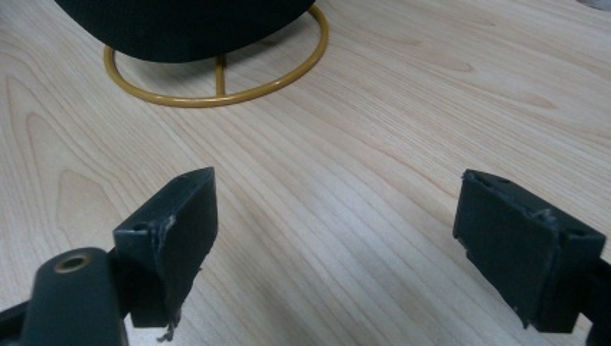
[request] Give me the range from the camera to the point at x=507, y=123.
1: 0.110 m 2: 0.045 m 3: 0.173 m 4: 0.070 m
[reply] 3
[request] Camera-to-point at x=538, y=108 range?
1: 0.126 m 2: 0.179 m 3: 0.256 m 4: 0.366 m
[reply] 2
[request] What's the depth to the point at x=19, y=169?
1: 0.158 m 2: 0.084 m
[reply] 1
